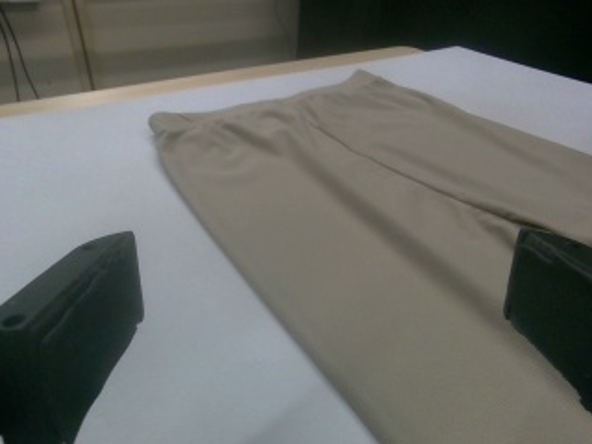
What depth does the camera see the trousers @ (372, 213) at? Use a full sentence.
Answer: In this image, the depth of the trousers @ (372, 213) is roughly 26.3 cm.
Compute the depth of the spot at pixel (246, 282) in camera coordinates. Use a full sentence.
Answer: The spot at pixel (246, 282) has a depth from the camera of 20.6 cm.
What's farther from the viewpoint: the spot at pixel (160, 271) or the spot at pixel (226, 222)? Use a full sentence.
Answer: In terms of distance to the camera, between the spot at pixel (160, 271) and the spot at pixel (226, 222) the larger belongs to the spot at pixel (226, 222).
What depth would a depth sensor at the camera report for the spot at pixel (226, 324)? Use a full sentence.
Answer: The camera sees the spot at pixel (226, 324) at a depth of 18.4 cm.
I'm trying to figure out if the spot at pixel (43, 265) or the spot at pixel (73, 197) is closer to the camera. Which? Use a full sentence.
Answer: Depth-wise, of the spot at pixel (43, 265) and the spot at pixel (73, 197), the nearer is the spot at pixel (43, 265).
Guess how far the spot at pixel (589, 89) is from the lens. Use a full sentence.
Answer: From where the picture was taken, the spot at pixel (589, 89) is about 52.4 cm away.
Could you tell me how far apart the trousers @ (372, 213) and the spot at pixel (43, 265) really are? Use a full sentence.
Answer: The estimated distance from the spot at pixel (43, 265) to the trousers @ (372, 213) is 19.3 cm.
